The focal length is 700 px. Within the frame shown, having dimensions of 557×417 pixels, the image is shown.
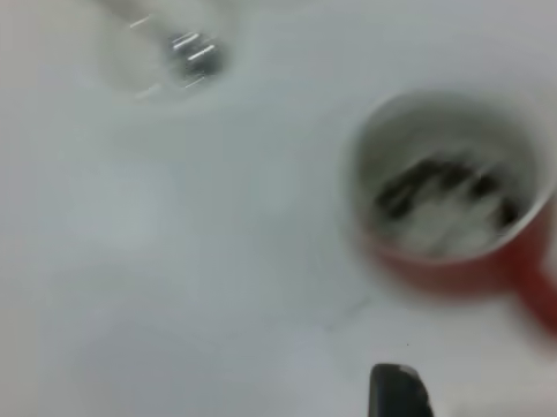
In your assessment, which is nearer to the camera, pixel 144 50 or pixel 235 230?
pixel 235 230

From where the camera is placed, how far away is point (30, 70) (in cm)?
43.0

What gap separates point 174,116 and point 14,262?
0.401ft

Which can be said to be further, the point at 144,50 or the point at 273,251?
the point at 144,50

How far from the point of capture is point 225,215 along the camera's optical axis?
367 mm

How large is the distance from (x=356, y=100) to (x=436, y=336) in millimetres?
128

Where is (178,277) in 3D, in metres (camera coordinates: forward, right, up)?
(0.364, -0.052, -0.036)

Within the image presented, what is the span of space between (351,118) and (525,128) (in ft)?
0.418

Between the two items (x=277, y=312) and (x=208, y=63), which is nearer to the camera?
(x=277, y=312)

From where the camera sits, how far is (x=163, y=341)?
355 mm

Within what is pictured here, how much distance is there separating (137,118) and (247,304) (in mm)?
130

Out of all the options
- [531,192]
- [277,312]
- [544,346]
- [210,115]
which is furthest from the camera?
[210,115]

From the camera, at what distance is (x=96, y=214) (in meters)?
0.388

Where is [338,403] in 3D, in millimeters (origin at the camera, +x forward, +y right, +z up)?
(323, 28, -90)

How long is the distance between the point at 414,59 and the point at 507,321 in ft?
0.464

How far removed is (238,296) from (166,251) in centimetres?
4.8

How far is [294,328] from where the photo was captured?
33.9 centimetres

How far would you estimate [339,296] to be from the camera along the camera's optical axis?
33.7cm

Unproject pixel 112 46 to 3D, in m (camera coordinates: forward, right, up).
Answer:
(0.420, -0.099, 0.097)

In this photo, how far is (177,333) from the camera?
0.354 m

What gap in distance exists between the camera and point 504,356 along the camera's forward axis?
0.312 meters

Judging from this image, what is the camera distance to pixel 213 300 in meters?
0.355

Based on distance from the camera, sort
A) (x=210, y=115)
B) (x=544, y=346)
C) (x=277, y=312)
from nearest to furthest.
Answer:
(x=544, y=346) → (x=277, y=312) → (x=210, y=115)
